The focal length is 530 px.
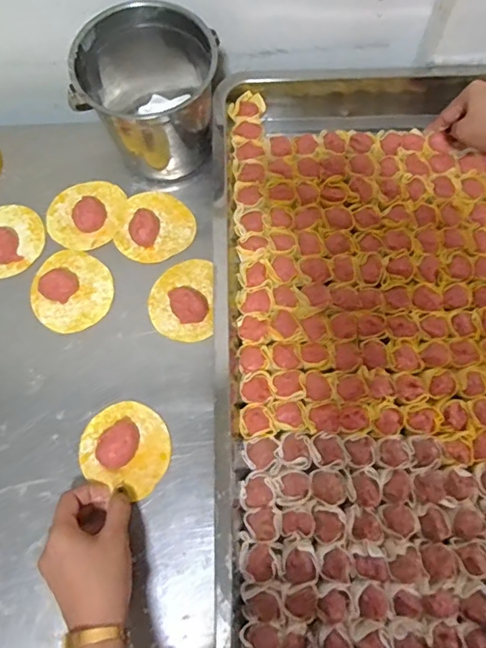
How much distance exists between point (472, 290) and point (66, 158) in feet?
1.493

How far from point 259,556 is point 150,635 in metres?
0.117

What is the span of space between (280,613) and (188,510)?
11.3 cm

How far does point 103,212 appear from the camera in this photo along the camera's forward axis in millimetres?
566

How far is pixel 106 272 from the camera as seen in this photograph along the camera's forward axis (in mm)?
554

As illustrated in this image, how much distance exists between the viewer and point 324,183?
1.771 ft

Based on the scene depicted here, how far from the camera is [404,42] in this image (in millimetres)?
559

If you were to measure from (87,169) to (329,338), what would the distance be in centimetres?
32.8

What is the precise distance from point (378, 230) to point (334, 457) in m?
0.225

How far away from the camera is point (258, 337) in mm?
504

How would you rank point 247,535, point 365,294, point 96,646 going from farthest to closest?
point 365,294
point 247,535
point 96,646

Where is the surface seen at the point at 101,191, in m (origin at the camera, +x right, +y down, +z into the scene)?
(-0.154, -0.146, 0.577)

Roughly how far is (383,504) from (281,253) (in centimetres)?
24.6

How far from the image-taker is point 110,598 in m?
0.403

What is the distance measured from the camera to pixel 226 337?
1.594 ft

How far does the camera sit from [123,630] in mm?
392

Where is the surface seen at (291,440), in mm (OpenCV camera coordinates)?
(44, 102, 478)

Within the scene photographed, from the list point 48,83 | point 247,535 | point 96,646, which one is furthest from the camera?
point 48,83

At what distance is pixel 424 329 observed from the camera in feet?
1.637

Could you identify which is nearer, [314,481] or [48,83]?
[314,481]

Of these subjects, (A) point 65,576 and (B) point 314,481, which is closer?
(A) point 65,576

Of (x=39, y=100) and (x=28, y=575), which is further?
(x=39, y=100)

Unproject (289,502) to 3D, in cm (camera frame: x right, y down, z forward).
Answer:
(4.0, 15.2, 46.6)
